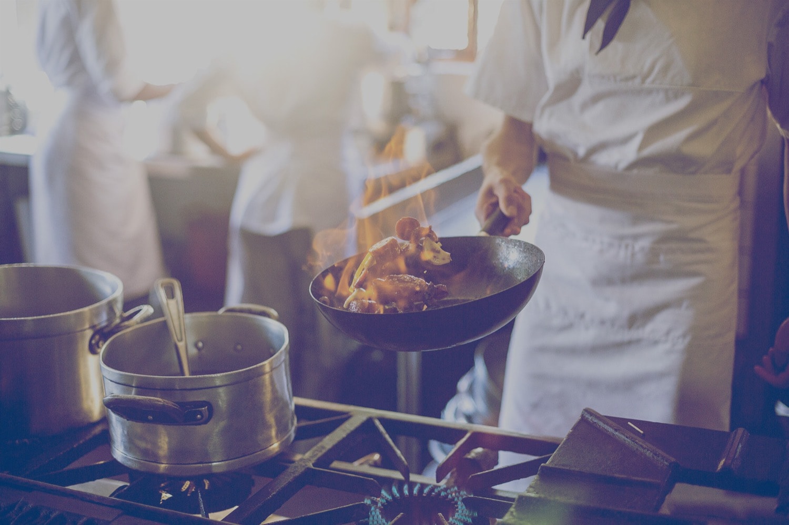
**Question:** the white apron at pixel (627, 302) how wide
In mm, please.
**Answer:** 472 millimeters

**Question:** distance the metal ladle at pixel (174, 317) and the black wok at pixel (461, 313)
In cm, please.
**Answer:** 40.1 centimeters

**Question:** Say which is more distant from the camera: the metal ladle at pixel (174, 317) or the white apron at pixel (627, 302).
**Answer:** the white apron

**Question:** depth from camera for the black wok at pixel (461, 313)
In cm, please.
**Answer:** 124.4 centimeters

